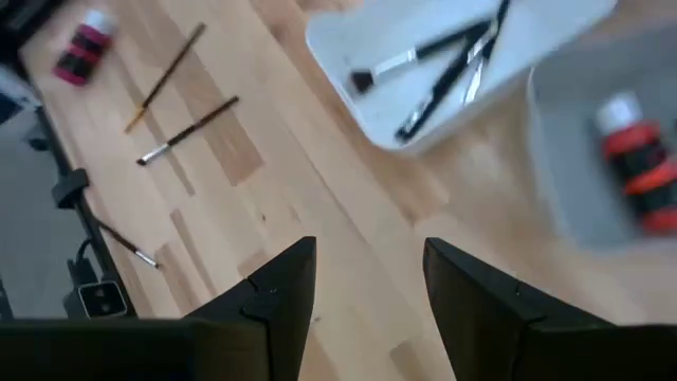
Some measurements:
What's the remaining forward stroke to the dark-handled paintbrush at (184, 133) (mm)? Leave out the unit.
310
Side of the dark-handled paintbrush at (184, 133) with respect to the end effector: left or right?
left
